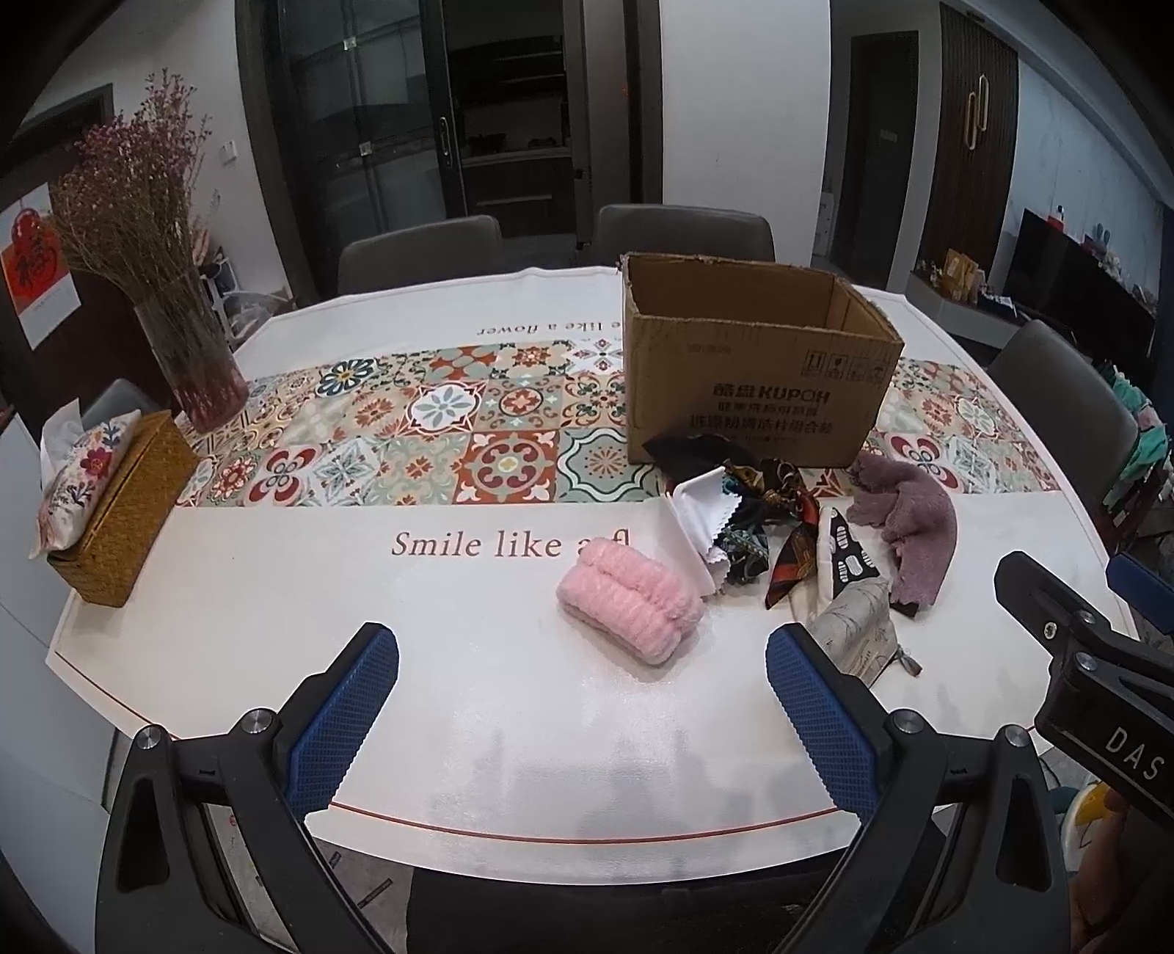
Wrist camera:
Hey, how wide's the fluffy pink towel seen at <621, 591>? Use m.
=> Roughly 0.056 meters.
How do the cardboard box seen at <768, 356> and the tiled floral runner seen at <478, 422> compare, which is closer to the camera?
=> The cardboard box.
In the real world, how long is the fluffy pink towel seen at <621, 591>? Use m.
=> Roughly 0.091 meters.
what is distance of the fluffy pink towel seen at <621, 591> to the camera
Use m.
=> Roughly 0.290 meters.
